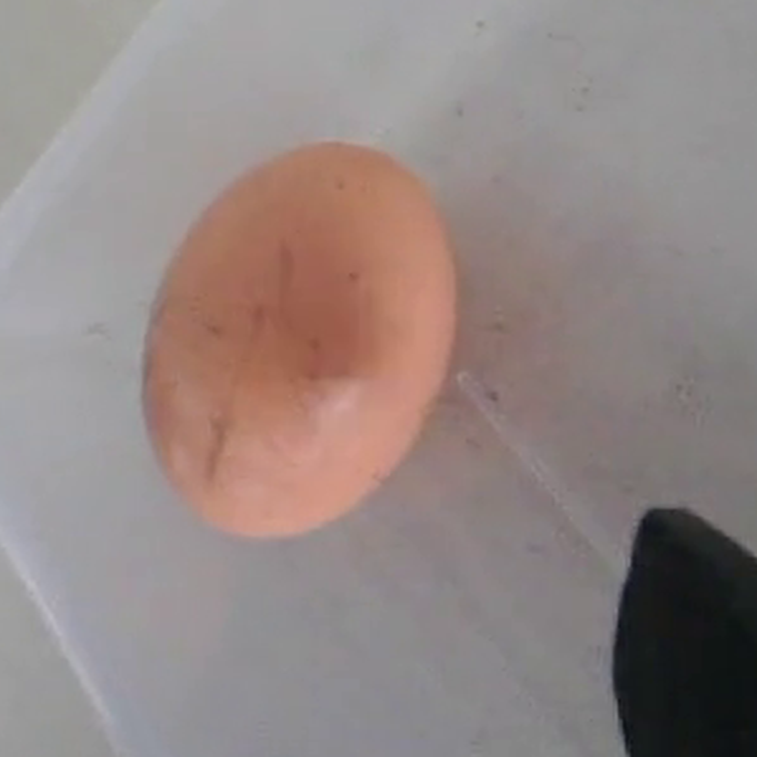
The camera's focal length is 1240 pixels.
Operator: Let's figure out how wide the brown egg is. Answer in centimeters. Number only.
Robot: 4.0
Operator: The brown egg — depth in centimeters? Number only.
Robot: 15.7
